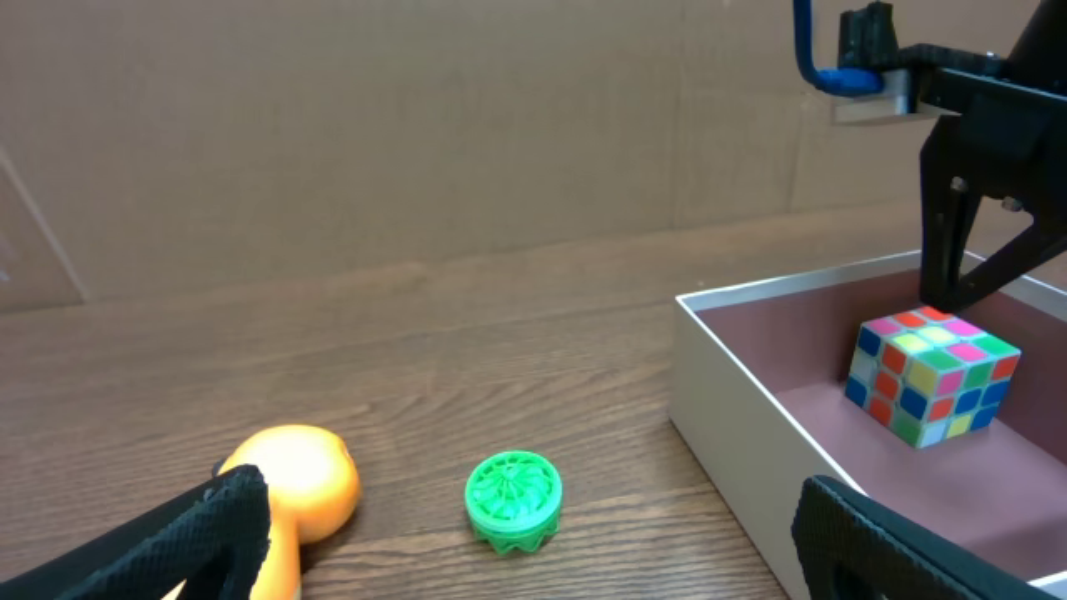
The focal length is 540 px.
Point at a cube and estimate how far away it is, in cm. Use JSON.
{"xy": [931, 369], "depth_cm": 29.1}
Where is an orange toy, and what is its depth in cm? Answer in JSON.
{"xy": [297, 452], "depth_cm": 27.1}
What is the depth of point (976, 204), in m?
0.238
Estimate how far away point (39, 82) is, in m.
0.465
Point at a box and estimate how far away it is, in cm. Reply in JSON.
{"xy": [772, 427], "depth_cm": 23.4}
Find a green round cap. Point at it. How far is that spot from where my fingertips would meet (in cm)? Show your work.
Where the fingertips would meet: at (531, 493), depth ~ 9.5 cm
Green round cap: at (512, 484), depth ~ 28.4 cm
Forward = object depth - fingertip depth = 28.4 - 9.5 = 18.9 cm
Right of the fingertips ~ -1.2 cm
Down from the fingertips ~ 6.2 cm
Straight-line distance = sqrt(forward**2 + right**2 + down**2) = sqrt(18.9**2 + (-1.2)**2 + 6.2**2) = 19.9 cm
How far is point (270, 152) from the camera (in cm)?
52.1
